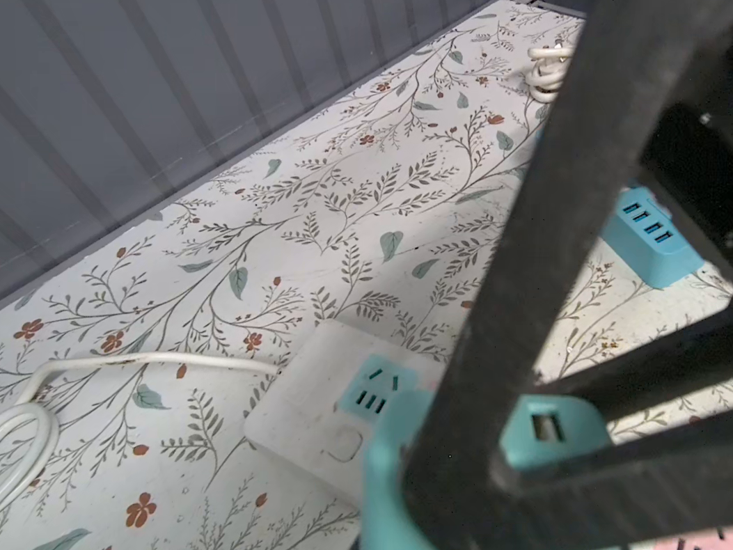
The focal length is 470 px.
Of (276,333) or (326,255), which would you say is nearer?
(276,333)

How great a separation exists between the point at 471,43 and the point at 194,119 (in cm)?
31.1

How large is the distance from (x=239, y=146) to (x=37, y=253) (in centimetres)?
19.3

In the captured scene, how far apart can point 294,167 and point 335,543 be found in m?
0.323

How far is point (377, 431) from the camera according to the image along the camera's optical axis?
0.245ft

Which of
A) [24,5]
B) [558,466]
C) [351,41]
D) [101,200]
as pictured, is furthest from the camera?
[351,41]

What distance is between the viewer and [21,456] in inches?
13.72

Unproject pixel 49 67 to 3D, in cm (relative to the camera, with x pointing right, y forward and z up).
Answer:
(-23.3, 44.0, 14.9)

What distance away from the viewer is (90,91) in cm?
46.1

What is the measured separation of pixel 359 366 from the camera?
276 millimetres

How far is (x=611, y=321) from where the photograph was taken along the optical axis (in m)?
0.274

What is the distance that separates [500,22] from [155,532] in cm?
58.0

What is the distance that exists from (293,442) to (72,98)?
0.350 metres

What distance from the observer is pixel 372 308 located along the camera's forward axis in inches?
13.38

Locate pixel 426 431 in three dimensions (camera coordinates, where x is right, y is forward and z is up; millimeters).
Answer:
(8, 62, -20)

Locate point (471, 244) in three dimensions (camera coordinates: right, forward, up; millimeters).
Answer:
(82, 351, 22)

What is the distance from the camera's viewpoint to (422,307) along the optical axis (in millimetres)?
326

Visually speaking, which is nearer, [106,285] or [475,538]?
[475,538]

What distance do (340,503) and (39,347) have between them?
10.52 inches

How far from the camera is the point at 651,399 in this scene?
0.081 metres

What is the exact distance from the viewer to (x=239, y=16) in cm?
49.6

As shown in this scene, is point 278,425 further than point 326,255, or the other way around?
point 326,255

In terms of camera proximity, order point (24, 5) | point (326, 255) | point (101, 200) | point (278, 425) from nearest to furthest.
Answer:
point (278, 425)
point (326, 255)
point (24, 5)
point (101, 200)
